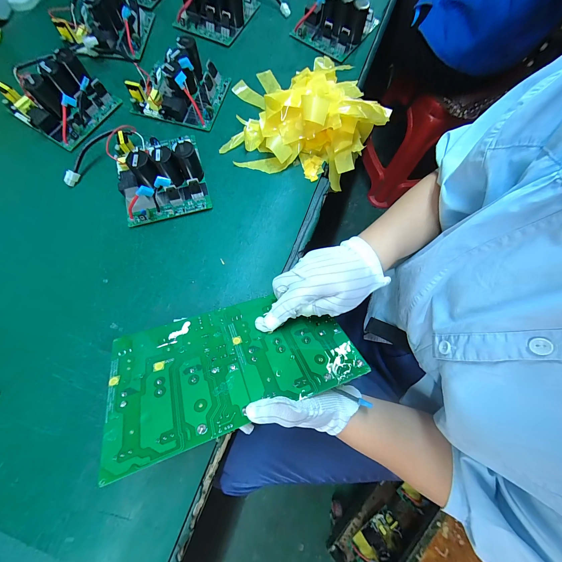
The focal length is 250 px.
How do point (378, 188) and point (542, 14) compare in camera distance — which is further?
point (378, 188)

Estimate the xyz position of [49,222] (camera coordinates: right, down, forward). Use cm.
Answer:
(-33.4, -8.4, 36.0)

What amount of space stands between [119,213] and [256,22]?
18.70 inches

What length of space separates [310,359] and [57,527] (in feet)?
1.06

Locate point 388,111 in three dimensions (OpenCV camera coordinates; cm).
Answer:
(14.1, -22.1, 32.6)

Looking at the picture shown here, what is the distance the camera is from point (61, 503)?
0.27 metres

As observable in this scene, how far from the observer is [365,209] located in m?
1.20

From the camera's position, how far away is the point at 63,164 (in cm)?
38.0

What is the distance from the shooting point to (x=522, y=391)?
192 mm

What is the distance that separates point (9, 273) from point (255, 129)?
0.41 meters

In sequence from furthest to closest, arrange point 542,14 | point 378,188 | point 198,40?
point 378,188
point 542,14
point 198,40

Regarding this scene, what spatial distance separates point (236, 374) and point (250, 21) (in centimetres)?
66.0

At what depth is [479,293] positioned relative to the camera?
0.23 metres

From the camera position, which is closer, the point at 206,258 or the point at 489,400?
the point at 489,400

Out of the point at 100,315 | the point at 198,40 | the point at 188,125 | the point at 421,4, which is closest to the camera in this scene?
the point at 100,315

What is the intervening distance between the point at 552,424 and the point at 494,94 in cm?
103.1

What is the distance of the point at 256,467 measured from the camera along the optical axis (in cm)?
33.5

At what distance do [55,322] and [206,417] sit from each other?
257 mm

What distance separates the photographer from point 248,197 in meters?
0.38

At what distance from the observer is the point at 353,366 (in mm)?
253

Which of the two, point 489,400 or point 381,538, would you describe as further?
point 381,538

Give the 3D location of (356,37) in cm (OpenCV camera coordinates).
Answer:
(14.1, -45.4, 46.6)

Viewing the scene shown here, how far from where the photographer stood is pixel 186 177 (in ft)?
1.21
